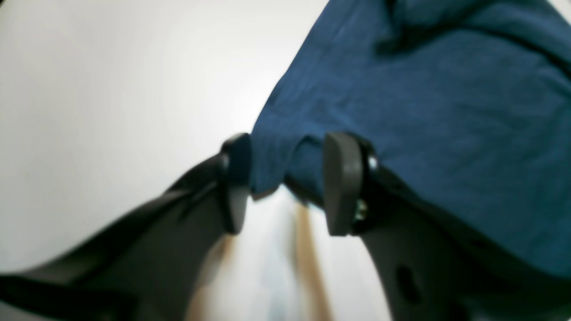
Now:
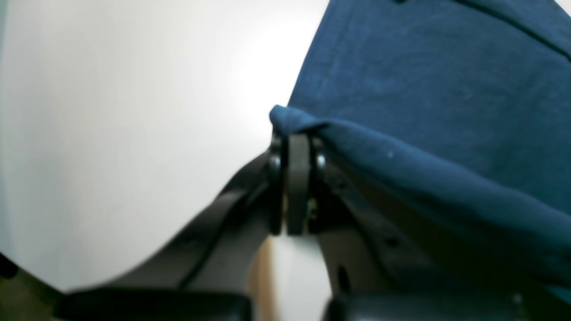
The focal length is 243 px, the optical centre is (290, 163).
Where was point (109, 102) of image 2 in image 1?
out of view
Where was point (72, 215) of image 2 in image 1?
out of view
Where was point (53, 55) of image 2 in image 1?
out of view
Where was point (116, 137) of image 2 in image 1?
out of view
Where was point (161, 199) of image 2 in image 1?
out of view
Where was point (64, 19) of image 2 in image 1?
out of view
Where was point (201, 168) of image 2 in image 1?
out of view
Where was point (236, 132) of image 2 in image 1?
out of view
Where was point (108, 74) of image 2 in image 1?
out of view
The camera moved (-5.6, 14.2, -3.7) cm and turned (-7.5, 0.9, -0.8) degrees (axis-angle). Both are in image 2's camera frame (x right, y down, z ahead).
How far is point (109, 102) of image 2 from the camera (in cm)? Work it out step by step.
Same point in image 1: out of view, so can't triangulate
Estimated depth ≈ 16.9 cm
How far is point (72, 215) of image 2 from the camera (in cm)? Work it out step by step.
Same point in image 1: out of view, so can't triangulate
Estimated depth ≈ 16.0 cm
